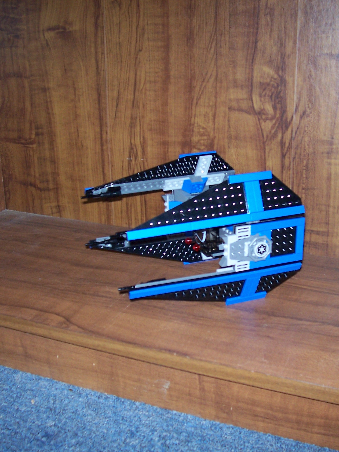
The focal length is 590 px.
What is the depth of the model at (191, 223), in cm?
66.3
